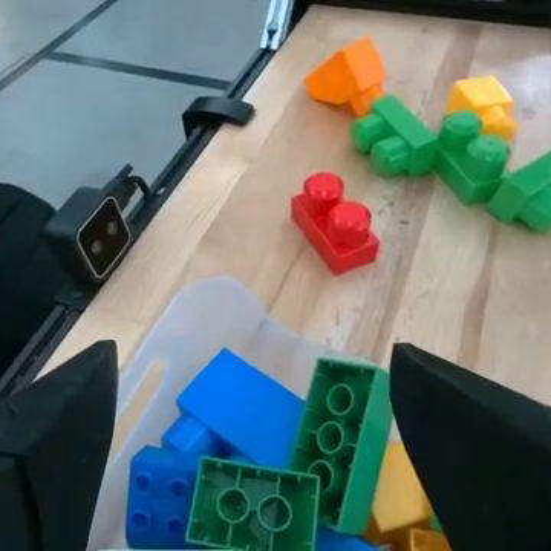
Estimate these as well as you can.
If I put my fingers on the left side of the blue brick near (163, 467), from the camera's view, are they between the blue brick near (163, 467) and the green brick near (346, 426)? no
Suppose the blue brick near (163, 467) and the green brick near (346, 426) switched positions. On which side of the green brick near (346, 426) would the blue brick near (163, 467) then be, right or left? right
